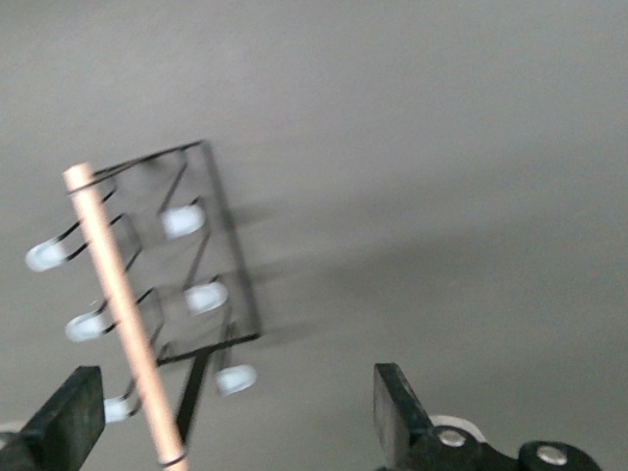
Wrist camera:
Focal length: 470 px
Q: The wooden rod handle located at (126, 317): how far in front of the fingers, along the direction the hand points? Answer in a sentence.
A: The remaining forward travel before the fingers are even with the wooden rod handle located at (126, 317) is 0.164 m.
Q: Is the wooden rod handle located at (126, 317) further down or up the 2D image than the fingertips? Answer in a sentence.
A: The wooden rod handle located at (126, 317) is further up in the 2D image.
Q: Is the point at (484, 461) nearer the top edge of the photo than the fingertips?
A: No.
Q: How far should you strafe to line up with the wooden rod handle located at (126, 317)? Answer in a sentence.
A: Lining my fingers up with the wooden rod handle located at (126, 317) takes a sideways move of 0.092 m left.
